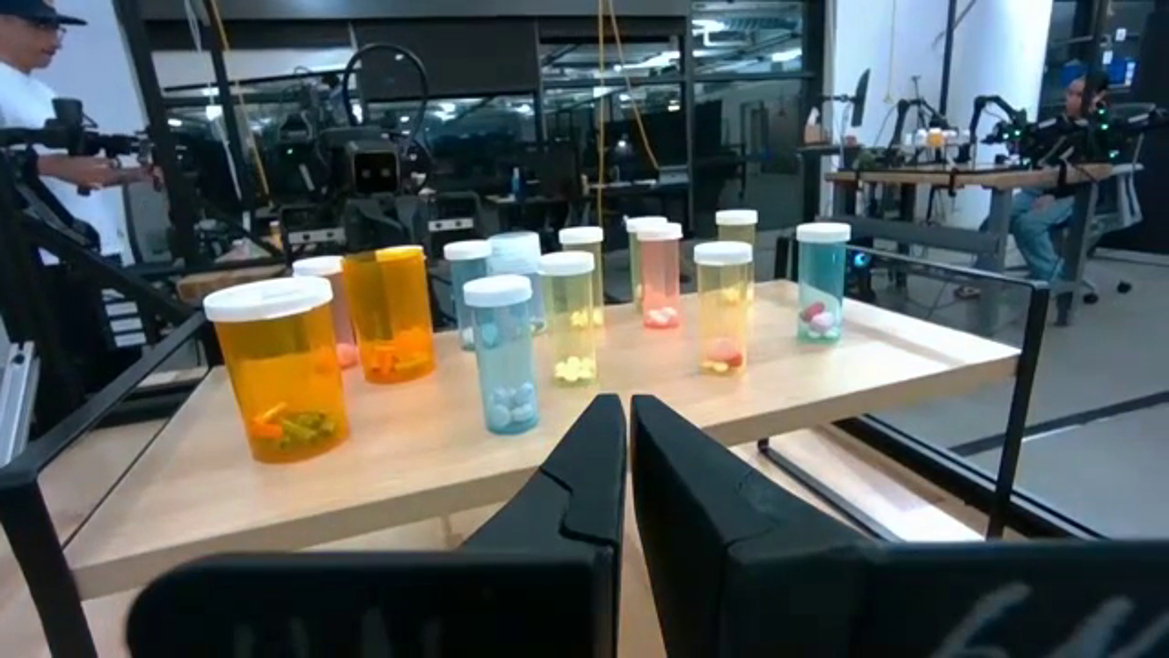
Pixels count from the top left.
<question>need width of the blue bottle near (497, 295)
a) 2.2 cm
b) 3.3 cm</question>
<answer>a)</answer>
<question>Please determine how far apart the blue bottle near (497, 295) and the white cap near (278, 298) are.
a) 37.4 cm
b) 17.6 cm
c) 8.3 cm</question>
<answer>c)</answer>
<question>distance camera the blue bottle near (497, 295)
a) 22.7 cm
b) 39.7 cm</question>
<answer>a)</answer>
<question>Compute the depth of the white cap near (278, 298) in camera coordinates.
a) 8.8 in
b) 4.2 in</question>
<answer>a)</answer>
